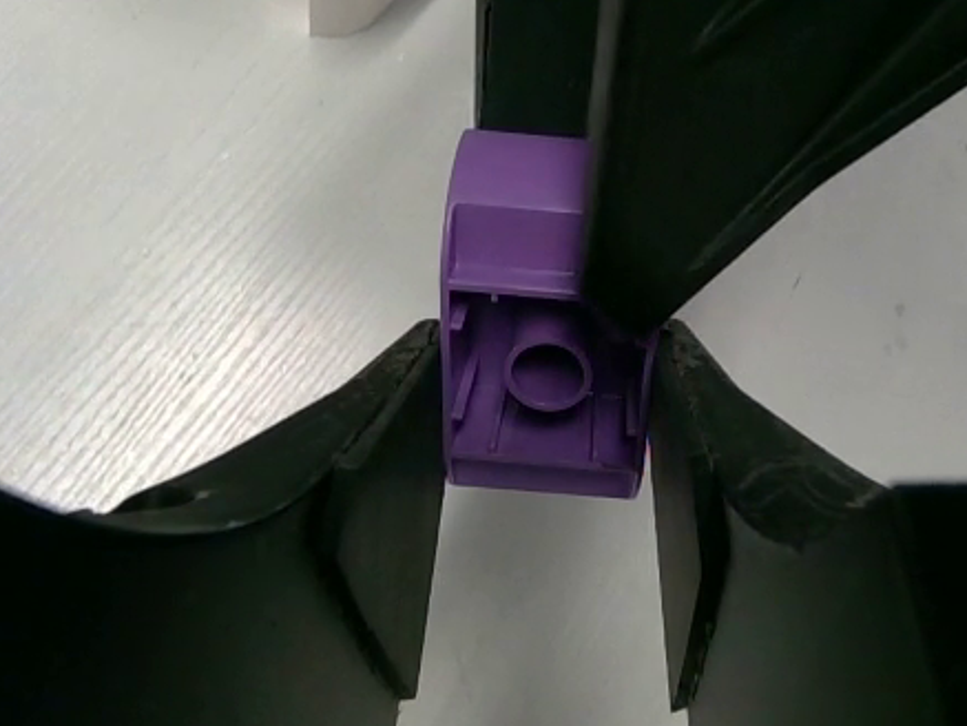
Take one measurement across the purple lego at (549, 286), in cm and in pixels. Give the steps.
Real size: about 5.7 cm
Edges: (536, 489), (559, 138)
Size in the image = sqrt((559 - 536)^2 + (489 - 138)^2) = 352 px
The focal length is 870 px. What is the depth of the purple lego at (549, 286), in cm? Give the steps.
Depth = focal length * real size / size in the image = 870 * 5.7 / 352 = 14.1 cm
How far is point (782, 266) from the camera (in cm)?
38.6
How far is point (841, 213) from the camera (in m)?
0.403
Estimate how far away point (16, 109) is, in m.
0.316
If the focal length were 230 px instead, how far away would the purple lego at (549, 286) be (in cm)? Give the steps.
Depth = focal length * real size / size in the image = 230 * 5.7 / 352 = 3.7 cm
